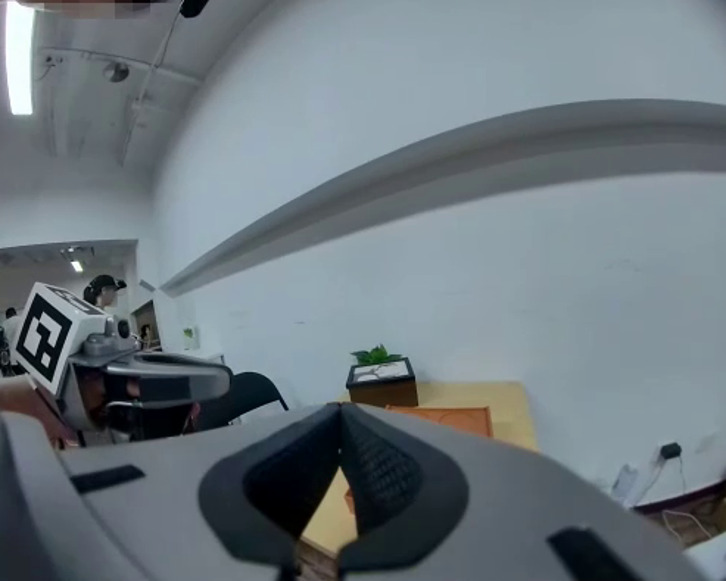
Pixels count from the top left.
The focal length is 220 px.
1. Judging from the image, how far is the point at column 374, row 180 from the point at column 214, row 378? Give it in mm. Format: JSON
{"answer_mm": 827}
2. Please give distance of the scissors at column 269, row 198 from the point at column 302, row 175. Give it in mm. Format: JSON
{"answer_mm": null}
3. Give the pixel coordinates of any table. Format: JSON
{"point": [522, 405]}
